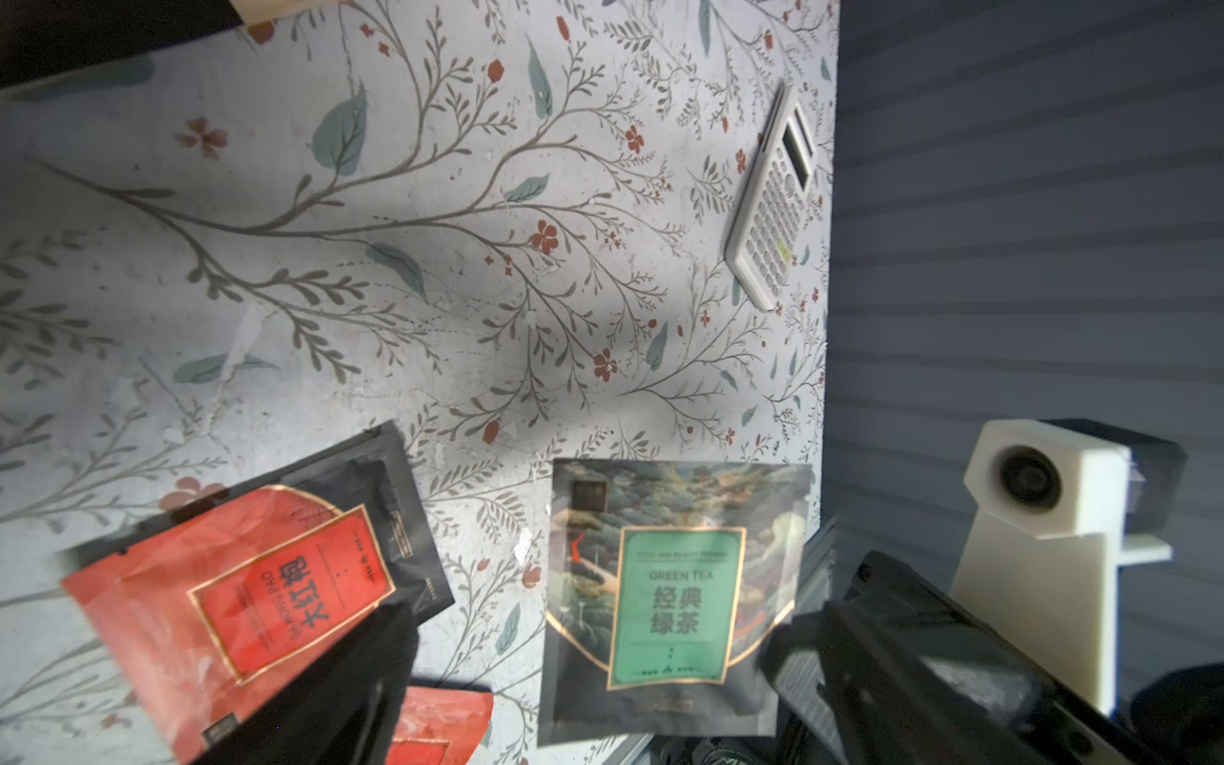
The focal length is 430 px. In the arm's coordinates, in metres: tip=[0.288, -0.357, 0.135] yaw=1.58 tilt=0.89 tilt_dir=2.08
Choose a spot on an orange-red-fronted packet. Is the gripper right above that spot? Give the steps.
Orange-red-fronted packet: pixel (223, 604)
Where the gripper would land: (404, 498)
Offset right in the image ~ -0.055 m
Offset up in the image ~ -0.018 m
Image right, in the arm's axes = (cos(yaw), sin(yaw)) = (cos(1.58), sin(1.58)) = (-0.009, 1.000)
Image up, in the arm's axes = (-sin(yaw), cos(yaw)) = (-1.000, -0.009)
Move = offset right * image right + offset up * image up = -0.055 * (-0.009, 1.000) + (-0.018) * (-1.000, -0.009) = (0.018, -0.055) m
New position = tip + move = (0.288, -0.357) + (0.018, -0.055) = (0.306, -0.412) m
Distance to move = sqrt(0.018**2 + (-0.055)**2) = 0.058 m
Lined up (within 0.02 m)? 0.058 >= 0.02, so no
